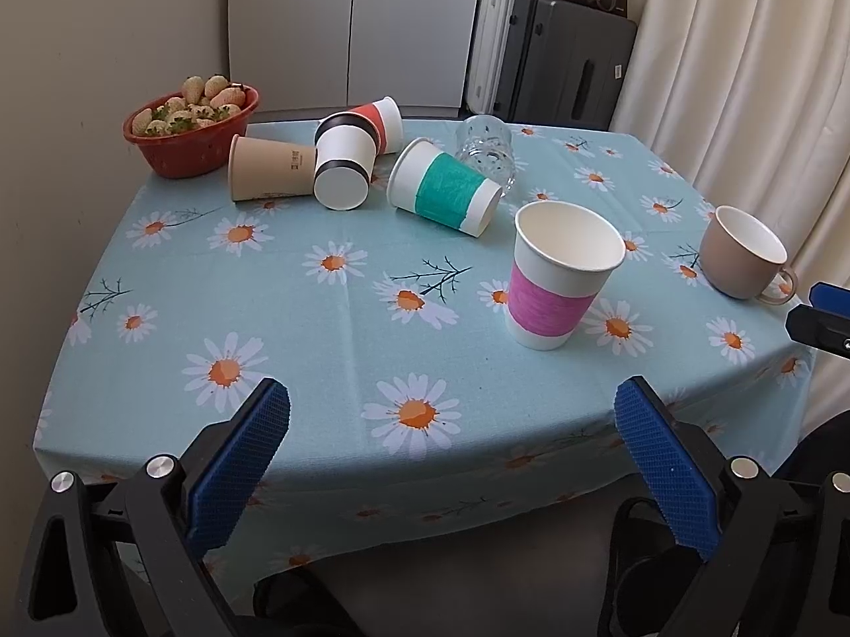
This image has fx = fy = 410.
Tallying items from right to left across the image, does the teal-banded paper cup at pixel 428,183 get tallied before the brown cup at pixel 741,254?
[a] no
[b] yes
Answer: a
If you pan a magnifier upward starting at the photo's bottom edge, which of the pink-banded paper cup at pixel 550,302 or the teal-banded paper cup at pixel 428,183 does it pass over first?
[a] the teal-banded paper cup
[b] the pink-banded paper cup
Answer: b
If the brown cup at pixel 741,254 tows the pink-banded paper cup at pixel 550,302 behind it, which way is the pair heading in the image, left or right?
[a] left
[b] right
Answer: b
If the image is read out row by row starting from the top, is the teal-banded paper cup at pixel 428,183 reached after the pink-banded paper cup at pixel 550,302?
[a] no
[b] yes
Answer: a
